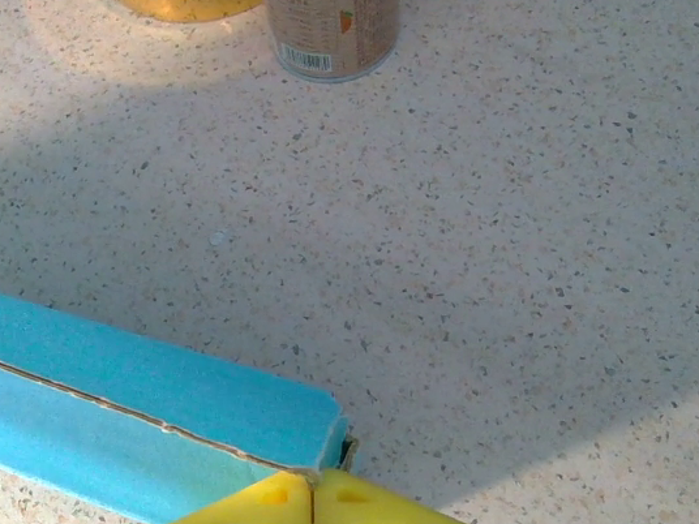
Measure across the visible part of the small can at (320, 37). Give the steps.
True size ≈ 6.8 cm
Endpoints: (273, 37), (397, 37)
Apparent size = 397 - 273 = 124 px
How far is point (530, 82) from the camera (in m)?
0.27
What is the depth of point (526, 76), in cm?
27.2
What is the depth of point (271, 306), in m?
0.25
